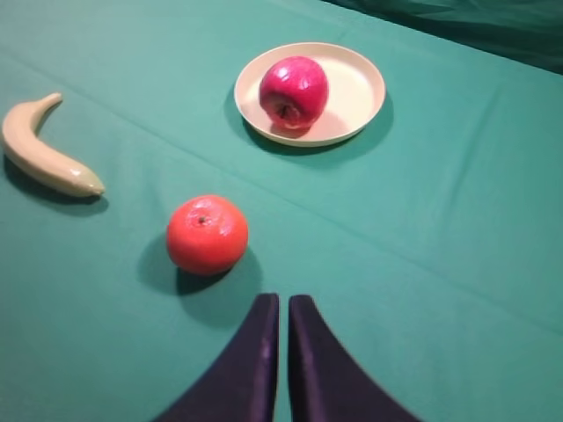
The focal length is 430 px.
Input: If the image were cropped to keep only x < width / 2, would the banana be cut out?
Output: no
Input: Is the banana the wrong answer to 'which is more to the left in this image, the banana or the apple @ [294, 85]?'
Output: no
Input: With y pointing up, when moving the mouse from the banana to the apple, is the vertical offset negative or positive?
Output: positive
